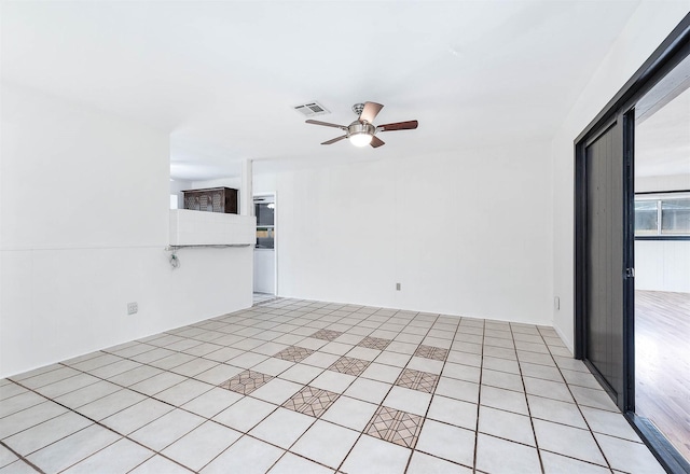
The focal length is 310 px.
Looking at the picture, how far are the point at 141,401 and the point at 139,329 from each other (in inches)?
62.3

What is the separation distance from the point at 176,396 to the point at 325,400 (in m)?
1.04

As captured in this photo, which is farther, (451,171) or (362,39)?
(451,171)

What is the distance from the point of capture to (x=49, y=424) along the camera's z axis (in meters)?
1.85

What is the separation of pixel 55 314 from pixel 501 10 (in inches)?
161

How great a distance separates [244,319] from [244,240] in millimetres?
1195

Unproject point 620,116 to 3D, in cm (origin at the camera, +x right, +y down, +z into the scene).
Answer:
(173, -76, 194)

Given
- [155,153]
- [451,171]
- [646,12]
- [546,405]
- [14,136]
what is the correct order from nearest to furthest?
1. [646,12]
2. [546,405]
3. [14,136]
4. [155,153]
5. [451,171]

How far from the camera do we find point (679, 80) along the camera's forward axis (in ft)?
5.72

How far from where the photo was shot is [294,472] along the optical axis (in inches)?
58.0

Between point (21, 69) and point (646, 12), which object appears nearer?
point (646, 12)

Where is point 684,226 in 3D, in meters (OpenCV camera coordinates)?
(6.85, -0.21, 6.22)

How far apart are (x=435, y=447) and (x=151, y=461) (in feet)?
4.76

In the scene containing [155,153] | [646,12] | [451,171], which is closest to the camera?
[646,12]

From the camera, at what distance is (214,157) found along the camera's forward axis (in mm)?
4816

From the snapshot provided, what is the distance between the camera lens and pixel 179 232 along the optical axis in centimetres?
374

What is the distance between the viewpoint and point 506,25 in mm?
1796

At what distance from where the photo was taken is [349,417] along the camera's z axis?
1909 mm

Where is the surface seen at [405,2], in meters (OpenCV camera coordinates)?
(0.33, -1.25, 1.65)

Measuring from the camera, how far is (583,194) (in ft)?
8.96

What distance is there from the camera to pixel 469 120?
3277 mm

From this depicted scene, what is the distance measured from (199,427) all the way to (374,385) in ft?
3.91

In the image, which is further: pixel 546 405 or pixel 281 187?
pixel 281 187
